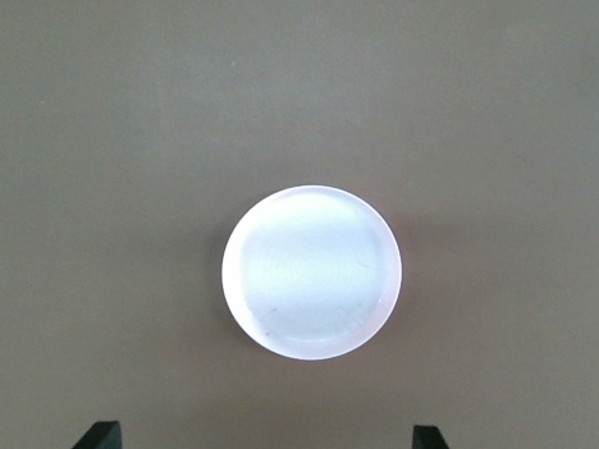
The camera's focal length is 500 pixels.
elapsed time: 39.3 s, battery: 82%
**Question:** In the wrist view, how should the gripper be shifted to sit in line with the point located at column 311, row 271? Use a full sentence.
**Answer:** The sideways and vertical offset from the gripper's axis to the point located at column 311, row 271 is 22 mm to the right and 2 mm up.

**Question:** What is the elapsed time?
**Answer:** The elapsed time is 39.3 s.

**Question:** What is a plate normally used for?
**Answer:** A plate is normally used for serving or holding food.

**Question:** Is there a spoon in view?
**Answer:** No, there is no spoon in view.

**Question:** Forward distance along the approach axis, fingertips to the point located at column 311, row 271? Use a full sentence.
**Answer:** The approach-axis offset between the TCP and the point located at column 311, row 271 is 364 mm.

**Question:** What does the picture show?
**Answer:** A round white dish or lid lies on a plain grey-brown surface, with two dark gripper tips at the bottom edge.

